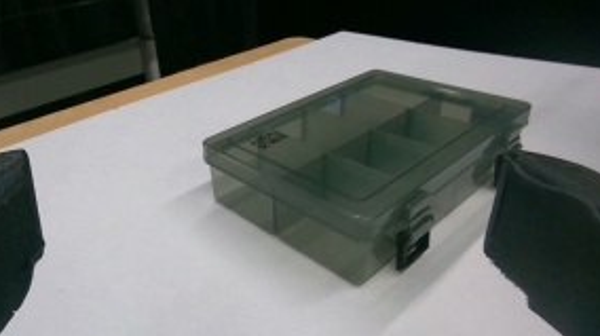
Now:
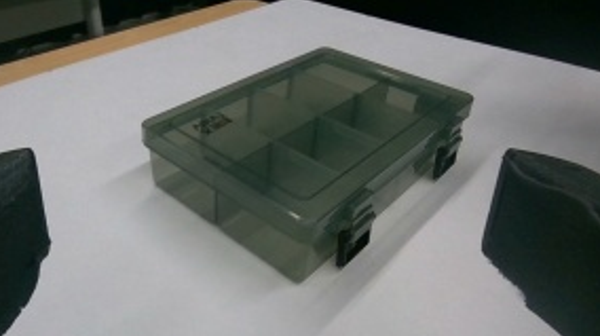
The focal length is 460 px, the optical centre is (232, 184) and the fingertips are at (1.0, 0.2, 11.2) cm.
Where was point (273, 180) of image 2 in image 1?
[330, 186]
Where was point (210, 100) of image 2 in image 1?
[266, 120]
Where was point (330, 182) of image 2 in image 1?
[385, 185]
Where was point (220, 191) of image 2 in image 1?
[279, 199]
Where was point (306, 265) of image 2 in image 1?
[366, 268]
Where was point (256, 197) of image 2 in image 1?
[314, 201]
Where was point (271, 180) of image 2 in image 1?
[328, 186]
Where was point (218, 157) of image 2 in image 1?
[276, 167]
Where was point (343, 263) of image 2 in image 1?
[403, 266]
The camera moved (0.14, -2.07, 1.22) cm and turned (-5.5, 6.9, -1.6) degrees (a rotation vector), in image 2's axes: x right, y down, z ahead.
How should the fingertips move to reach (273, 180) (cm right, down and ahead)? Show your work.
Match in image 1: (330, 186)
Lens distortion: small
With the camera's turn undone = (330, 186) rotated by (5.5, -6.9, 1.6) degrees = (274, 144)
Disparity in y = 144 - 180 = -36 px
Pixels from centre = 144 - 184 = -40 px
Depth = (focal length × move down - pixels from centre × move ahead) / disparity = (460 × (-2.07) - (-40) × 1.22) / (-36) = (-952.2 - (-48.8)) / (-36) = -903.4 / (-36) = 25.1 cm
Right of the camera = (x - centre x) × depth / focal length = (273 - 232) × 25.1 / 460 = 2.2 cm
Down from the camera = (y - centre y) × depth / focal length = (180 - 184) × 25.1 / 460 = -0.2 cm
From the fingertips = (right, down, depth) - fingertips = (2.2, -0.2, 25.1) - (1.0, 0.2, 11.2) = (1.2, -0.4, 13.9) cm
Is that point where the fingertips would close? no
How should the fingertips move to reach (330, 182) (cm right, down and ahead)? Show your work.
Match in image 1: (385, 185)
Lens distortion: small
With the camera's turn undone = (385, 185) rotated by (5.5, -6.9, 1.6) degrees = (327, 145)
Disparity in y = 145 - 182 = -37 px
Pixels from centre = 145 - 184 = -39 px
Depth = (focal length × move down - pixels from centre × move ahead) / disparity = (460 × (-2.07) - (-39) × 1.22) / (-37) = (-952.2 - (-47.58)) / (-37) = -904.62 / (-37) = 24.4 cm
Right of the camera = (x - centre x) × depth / focal length = (330 - 232) × 24.4 / 460 = 5.2 cm
Down from the camera = (y - centre y) × depth / focal length = (182 - 184) × 24.4 / 460 = -0.1 cm
From the fingertips = (right, down, depth) - fingertips = (5.2, -0.1, 24.4) - (1.0, 0.2, 11.2) = (4.2, -0.3, 13.2) cm
Is that point where the fingertips would close? no
